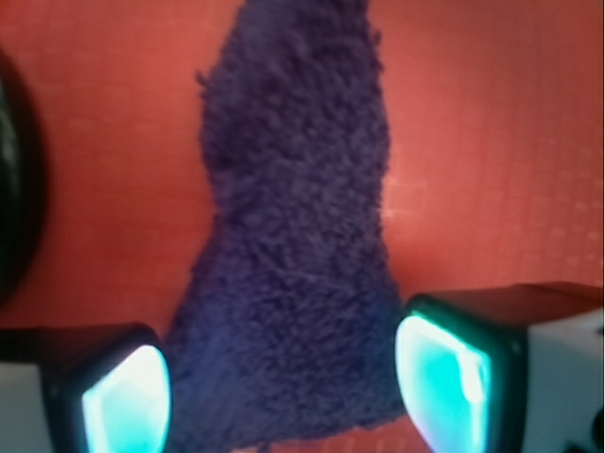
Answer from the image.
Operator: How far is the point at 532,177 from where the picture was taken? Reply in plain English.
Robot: The depth is 9.1 cm.
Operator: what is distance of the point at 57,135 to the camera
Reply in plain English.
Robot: 7.7 cm or so.
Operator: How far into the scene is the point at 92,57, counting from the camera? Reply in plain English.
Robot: Maybe 7.6 cm.
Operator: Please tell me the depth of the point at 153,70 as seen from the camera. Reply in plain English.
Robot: Roughly 7.8 cm.
